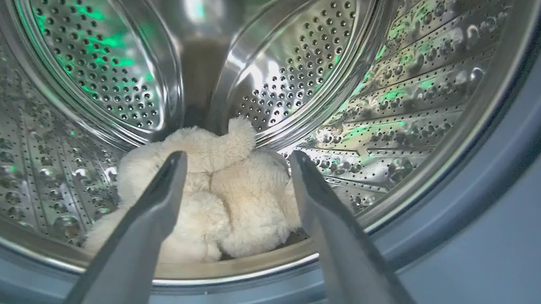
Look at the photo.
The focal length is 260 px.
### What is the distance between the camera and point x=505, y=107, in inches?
Around 5.6 in.

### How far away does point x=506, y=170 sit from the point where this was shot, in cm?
The camera is 13.7 cm from point x=506, y=170.

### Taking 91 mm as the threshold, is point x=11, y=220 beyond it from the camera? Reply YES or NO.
YES.

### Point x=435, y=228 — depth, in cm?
Somewhere near 16.0 cm.

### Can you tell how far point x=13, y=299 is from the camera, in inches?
4.9 in or so.

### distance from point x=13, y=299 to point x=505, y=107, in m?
Around 0.279 m, point to point.

